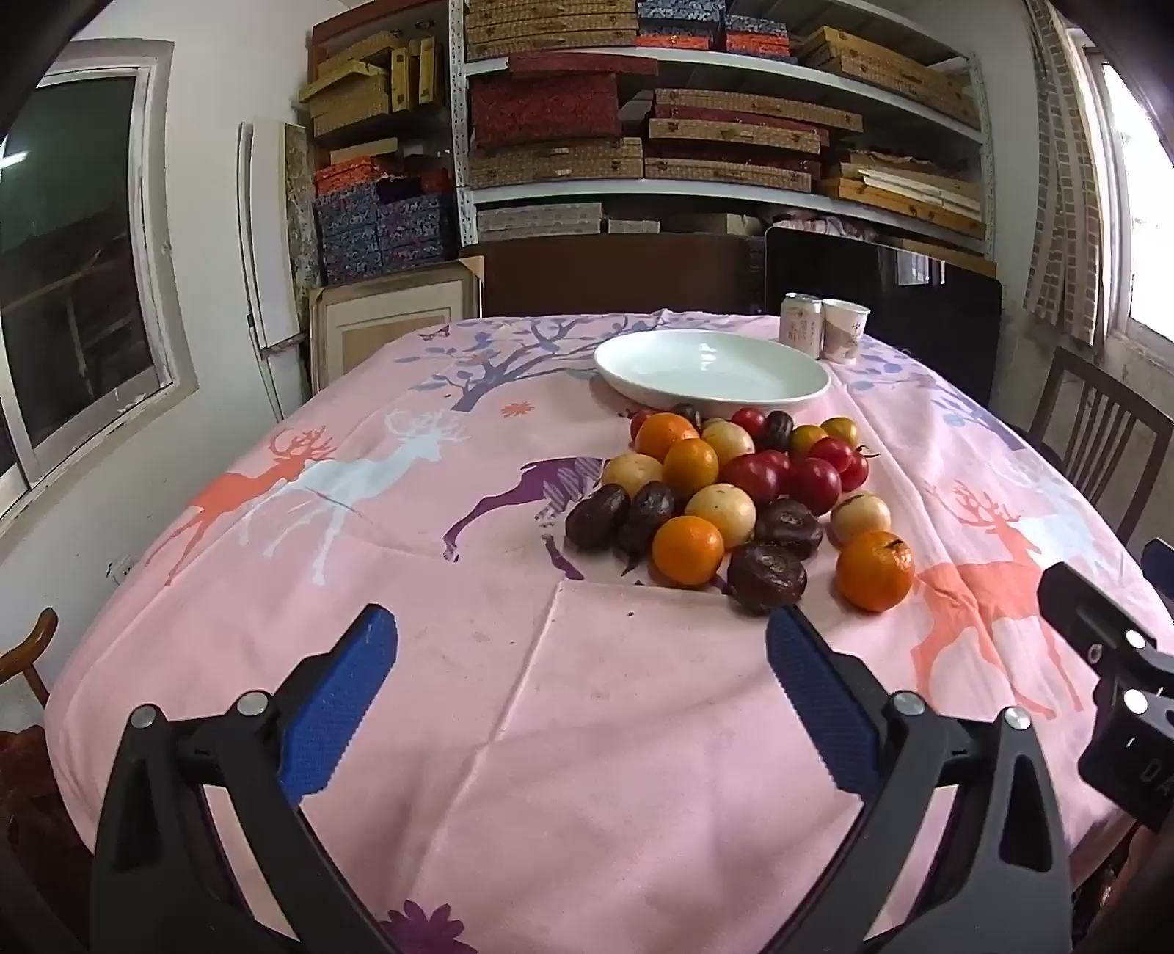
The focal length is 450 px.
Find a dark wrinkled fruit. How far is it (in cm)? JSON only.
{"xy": [768, 577], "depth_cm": 20.5}
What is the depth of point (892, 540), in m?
0.193
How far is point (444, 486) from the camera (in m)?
0.328
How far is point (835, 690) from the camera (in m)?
0.073
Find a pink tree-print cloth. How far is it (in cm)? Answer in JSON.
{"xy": [580, 759], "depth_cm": 14.8}
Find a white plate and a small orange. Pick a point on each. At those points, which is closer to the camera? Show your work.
White plate: pixel (723, 372), depth ~ 50.8 cm
Small orange: pixel (687, 548), depth ~ 22.5 cm
Comparison: 22.5 < 50.8
Closer to the camera: small orange
